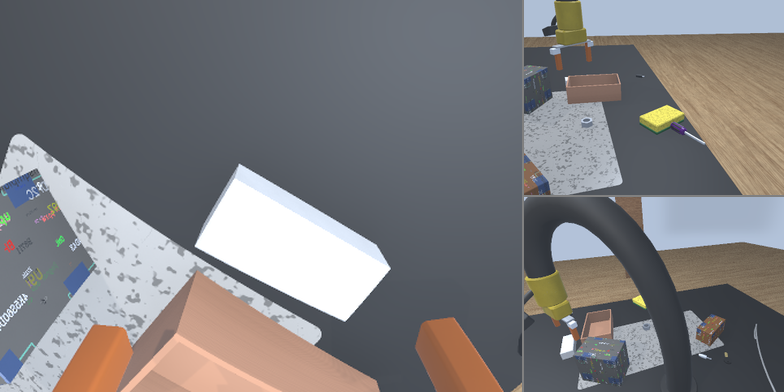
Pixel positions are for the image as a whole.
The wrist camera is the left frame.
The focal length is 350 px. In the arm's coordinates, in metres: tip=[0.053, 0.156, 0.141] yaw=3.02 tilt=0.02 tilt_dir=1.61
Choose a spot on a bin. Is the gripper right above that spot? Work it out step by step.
Bin: pixel (241, 353)
Going straight down, the gripper lands at: (272, 272)
Offset right in the image ≈ -0.016 m
Offset up in the image ≈ -0.037 m
Image right, in the arm's axes = (cos(yaw), sin(yaw)) = (cos(3.02), sin(3.02)) = (-0.993, 0.121)
Image up, in the arm's axes = (-sin(yaw), cos(yaw)) = (-0.121, -0.993)
Move = offset right × image right + offset up × image up = -0.016 × (-0.993, 0.121) + (-0.037) × (-0.121, -0.993) = (0.020, 0.035) m
Goal = tip + move = (0.053, 0.156) + (0.020, 0.035) = (0.073, 0.191) m
Length of the move = √(0.020² + 0.035²) = 0.040 m
Lined up (within 0.02 m)? 0.040 ≥ 0.02, so no
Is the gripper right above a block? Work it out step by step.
Block: pixel (291, 246)
Going straight down, the gripper lands at: (272, 272)
Offset right in the image ≈ 0.007 m
Offset up in the image ≈ 0.013 m
Image right, in the arm's axes = (cos(yaw), sin(yaw)) = (cos(3.02), sin(3.02)) = (-0.993, 0.121)
Image up, in the arm's axes = (-sin(yaw), cos(yaw)) = (-0.121, -0.993)
Move = offset right × image right + offset up × image up = 0.007 × (-0.993, 0.121) + 0.013 × (-0.121, -0.993) = (-0.009, -0.012) m
Goal = tip + move = (0.053, 0.156) + (-0.009, -0.012) = (0.044, 0.144) m
Length of the move = √((-0.009)² + (-0.012)²) = 0.015 m
Lined up (within 0.02 m)? 0.015 < 0.02, so yes
